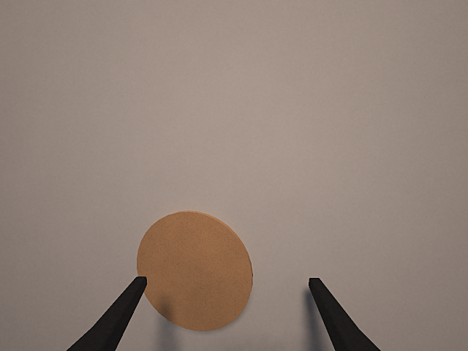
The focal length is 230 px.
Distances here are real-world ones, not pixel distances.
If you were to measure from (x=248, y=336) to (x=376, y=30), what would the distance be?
0.241 m

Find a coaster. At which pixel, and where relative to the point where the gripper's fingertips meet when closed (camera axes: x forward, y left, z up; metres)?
[195,270], offset (0.034, 0.027, -0.007)

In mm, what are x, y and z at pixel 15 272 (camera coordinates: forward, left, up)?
(242, 230, -103)

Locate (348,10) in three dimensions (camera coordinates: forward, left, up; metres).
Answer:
(0.150, -0.074, 0.107)

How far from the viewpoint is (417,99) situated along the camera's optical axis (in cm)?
14.5

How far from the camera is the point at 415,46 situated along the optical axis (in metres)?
0.143

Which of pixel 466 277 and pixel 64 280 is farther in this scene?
pixel 64 280

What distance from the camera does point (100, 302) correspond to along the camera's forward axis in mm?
220

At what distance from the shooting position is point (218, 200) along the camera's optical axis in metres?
0.182

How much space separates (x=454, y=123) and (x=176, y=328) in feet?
0.847

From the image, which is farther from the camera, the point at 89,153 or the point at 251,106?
the point at 89,153

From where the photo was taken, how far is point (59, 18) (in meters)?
0.200

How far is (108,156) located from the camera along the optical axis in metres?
0.202

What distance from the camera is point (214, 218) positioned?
183 millimetres

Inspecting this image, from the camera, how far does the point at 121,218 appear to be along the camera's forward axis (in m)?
0.205

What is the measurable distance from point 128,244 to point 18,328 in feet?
0.586

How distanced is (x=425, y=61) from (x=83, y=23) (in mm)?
259

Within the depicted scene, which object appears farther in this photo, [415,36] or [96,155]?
[96,155]
